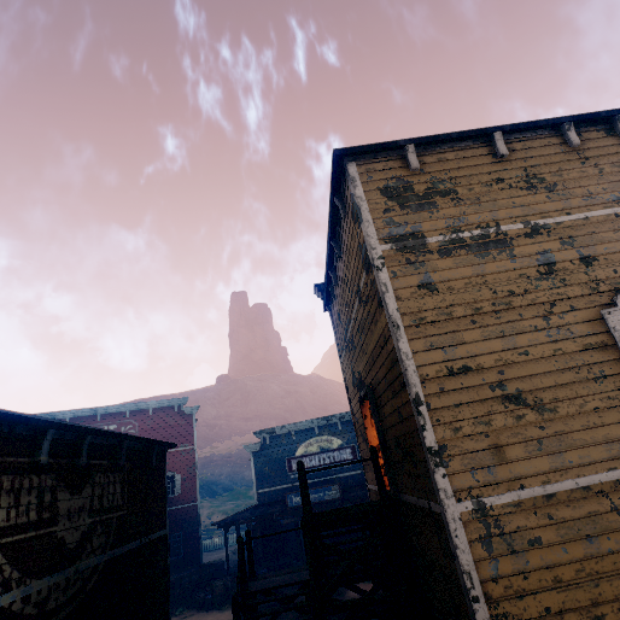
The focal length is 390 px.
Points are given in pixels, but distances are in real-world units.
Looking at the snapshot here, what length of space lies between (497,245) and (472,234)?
18.0 inches

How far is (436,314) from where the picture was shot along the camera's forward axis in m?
6.18

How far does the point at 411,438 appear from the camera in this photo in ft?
20.4

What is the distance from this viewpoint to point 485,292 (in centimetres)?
631

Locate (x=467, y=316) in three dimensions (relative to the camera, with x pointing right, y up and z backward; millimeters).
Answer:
(2521, -90, -6173)

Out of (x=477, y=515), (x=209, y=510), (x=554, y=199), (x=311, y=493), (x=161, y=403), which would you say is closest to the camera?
(x=477, y=515)

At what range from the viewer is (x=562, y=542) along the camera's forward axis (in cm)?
502

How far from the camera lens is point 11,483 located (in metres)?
5.34

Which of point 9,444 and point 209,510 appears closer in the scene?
point 9,444

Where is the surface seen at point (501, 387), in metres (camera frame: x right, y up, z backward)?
(2.82, -1.13, -5.75)

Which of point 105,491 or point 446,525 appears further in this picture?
point 105,491

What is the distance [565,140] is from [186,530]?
3208cm

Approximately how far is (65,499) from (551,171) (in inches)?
408

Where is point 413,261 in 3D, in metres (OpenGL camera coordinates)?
(1.76, 0.85, -6.53)

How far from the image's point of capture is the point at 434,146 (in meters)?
7.46

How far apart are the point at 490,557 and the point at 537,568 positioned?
0.57 meters

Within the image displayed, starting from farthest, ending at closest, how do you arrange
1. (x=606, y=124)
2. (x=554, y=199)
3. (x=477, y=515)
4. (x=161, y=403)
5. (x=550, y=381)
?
(x=161, y=403) > (x=606, y=124) > (x=554, y=199) > (x=550, y=381) > (x=477, y=515)

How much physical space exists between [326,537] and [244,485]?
189 feet

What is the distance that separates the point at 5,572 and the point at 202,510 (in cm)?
5287

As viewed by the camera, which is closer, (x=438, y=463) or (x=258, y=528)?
(x=438, y=463)

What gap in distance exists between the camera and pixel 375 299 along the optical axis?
6.99 m

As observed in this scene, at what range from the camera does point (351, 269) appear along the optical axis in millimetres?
8775

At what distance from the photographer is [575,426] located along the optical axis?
218 inches
